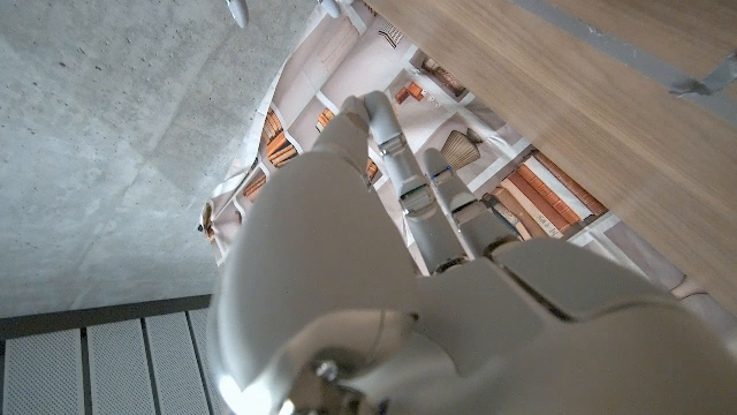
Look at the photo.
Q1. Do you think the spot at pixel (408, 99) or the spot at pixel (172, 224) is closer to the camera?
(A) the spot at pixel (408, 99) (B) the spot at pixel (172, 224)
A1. A

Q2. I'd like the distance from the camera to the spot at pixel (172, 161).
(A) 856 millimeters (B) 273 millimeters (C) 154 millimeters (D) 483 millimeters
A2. A

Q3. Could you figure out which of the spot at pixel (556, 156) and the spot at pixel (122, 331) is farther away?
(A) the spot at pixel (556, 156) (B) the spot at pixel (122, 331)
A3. B

